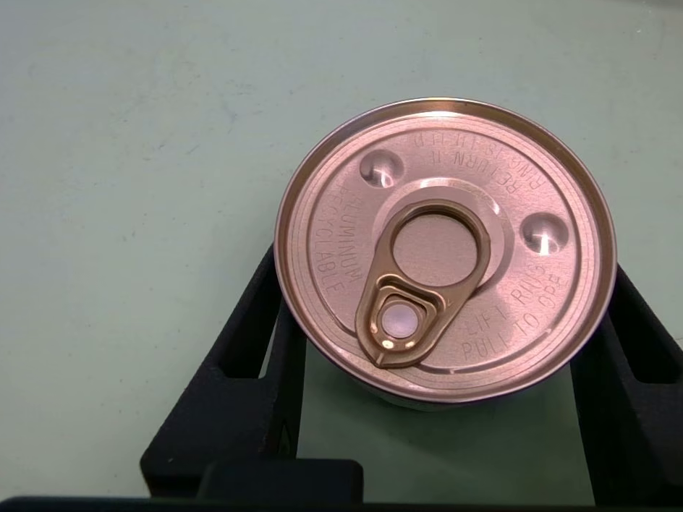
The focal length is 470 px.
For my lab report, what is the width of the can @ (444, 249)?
Around 6.6 cm.
